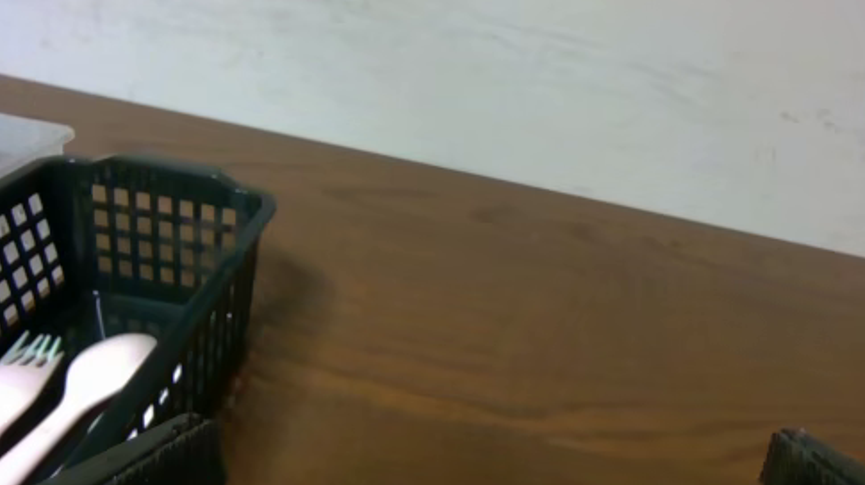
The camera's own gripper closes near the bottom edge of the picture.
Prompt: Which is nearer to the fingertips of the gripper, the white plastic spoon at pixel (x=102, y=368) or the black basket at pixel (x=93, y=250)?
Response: The nearer one: the white plastic spoon.

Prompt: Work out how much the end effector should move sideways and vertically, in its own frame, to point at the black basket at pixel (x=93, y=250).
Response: Aligning the claw with the black basket at pixel (x=93, y=250) in gripper coordinates takes 0.229 m to the left and 0.064 m down.

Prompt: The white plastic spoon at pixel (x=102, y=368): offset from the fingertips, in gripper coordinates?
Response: It's 0.192 m to the left, 0.098 m down and 0.163 m forward.

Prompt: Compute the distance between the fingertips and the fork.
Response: About 0.274 m from the fork.

